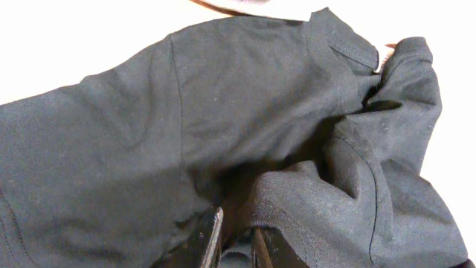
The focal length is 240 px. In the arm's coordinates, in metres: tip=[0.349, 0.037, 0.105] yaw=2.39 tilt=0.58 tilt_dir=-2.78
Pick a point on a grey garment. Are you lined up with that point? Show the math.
Grey garment: at (250, 107)
Where the gripper would land: (200, 181)
Offset right in the image: about 0.043 m
Offset up in the image: about 0.065 m
Image right, in the arm's axes = (cos(yaw), sin(yaw)) = (cos(2.39), sin(2.39)) = (-0.731, 0.683)
Image up, in the arm's axes = (-sin(yaw), cos(yaw)) = (-0.683, -0.731)
Move = offset right * image right + offset up * image up = 0.043 * (-0.731, 0.683) + 0.065 * (-0.683, -0.731) = (-0.076, -0.018) m
Target = tip + move = (0.349, 0.037) + (-0.076, -0.018) = (0.273, 0.019) m
Distance to move = sqrt((-0.076)^2 + (-0.018)^2) = 0.078 m
Lined up (within 0.02 m)? 0.078 >= 0.02, so no
